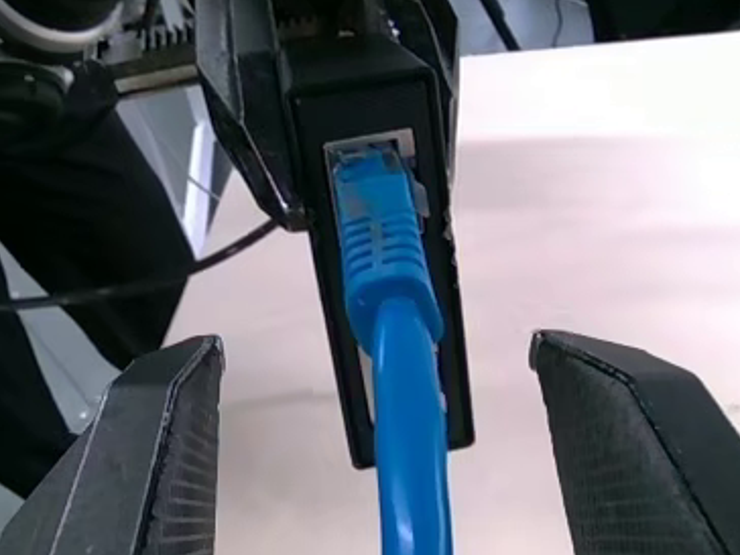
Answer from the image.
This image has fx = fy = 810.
- How far into the scene is point (336, 25), counting from the camera?
[A] 4.1 inches
[B] 6.6 inches
[C] 17.1 inches
[D] 10.6 inches
- B
- I want to know how far point (617, 446) is from the camera.
[A] 1.5 inches
[B] 3.2 inches
- B
- How far away from the viewer does point (45, 5) sit?
[A] 1.2 inches
[B] 11.4 inches
[C] 5.3 inches
[D] 2.5 inches
- B
- Point (639, 395) and point (364, 25): distance?
[A] 4.2 inches
[B] 2.7 inches
- A
- How far from the camera would you say point (232, 5) is?
[A] 64.4 inches
[B] 6.2 inches
[C] 29.6 inches
[D] 13.6 inches
- B
- Point (639, 395) or point (118, 183): which one is nearer the camera?
[A] point (639, 395)
[B] point (118, 183)
- A
